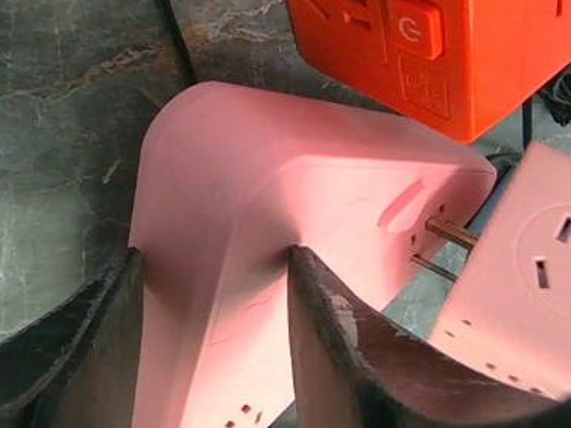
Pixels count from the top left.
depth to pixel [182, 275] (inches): 5.4
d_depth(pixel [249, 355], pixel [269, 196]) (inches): 1.4
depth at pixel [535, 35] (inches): 5.5
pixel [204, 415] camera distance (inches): 6.6
